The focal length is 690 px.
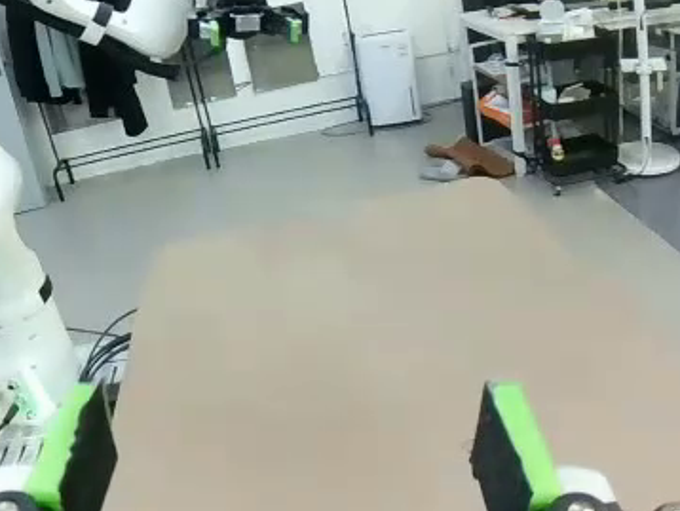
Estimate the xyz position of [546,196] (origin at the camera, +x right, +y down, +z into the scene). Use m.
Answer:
(0.946, -0.257, 3.005)

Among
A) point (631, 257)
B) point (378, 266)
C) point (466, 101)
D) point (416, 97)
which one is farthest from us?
point (416, 97)

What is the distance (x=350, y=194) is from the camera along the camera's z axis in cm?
336.8

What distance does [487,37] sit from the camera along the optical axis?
3449mm

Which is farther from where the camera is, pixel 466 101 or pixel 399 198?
pixel 466 101

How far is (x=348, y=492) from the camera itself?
57.6 cm

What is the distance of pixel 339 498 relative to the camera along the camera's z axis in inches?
22.53

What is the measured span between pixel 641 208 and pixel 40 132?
11.518 ft

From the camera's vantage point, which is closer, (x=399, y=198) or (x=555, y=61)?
(x=399, y=198)

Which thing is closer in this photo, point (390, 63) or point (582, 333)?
point (582, 333)

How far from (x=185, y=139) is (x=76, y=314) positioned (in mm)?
1858

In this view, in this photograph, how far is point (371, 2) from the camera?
4.10 m

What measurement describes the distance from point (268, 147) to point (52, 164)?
1.43 meters

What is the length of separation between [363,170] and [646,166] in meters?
1.49

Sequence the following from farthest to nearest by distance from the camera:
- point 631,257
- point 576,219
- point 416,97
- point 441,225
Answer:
point 416,97
point 576,219
point 631,257
point 441,225

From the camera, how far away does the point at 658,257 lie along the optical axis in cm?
239.6

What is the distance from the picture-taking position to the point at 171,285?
97.8 centimetres

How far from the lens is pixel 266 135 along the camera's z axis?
437.4 centimetres

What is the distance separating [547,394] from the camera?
643 millimetres

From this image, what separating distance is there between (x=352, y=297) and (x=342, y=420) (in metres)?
0.24

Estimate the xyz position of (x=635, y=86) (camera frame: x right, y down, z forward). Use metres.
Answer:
(1.589, -0.861, 3.303)

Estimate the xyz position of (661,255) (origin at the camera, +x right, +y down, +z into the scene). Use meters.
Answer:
(1.238, 0.017, 2.409)

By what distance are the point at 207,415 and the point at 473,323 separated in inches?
12.47
